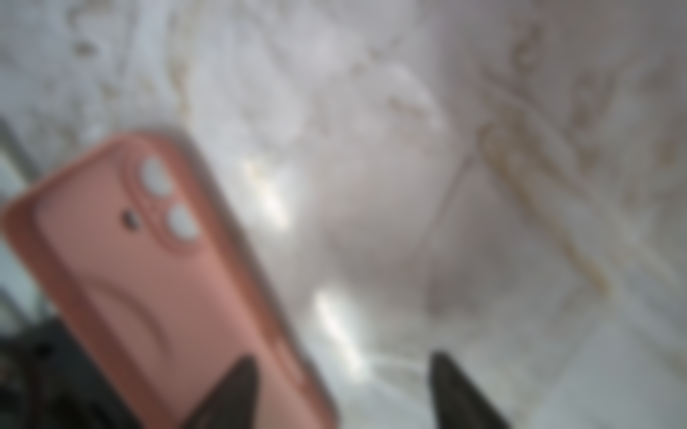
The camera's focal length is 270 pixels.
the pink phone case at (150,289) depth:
11.2 centimetres
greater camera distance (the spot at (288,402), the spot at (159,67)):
the spot at (288,402)
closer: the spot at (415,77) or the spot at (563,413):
the spot at (415,77)
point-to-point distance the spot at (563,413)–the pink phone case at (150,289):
18.3 centimetres
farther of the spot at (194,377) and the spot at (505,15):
the spot at (194,377)
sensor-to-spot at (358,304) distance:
11.2 centimetres
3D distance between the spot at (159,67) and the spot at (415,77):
8.6 centimetres
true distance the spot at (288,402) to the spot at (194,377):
4.3 centimetres
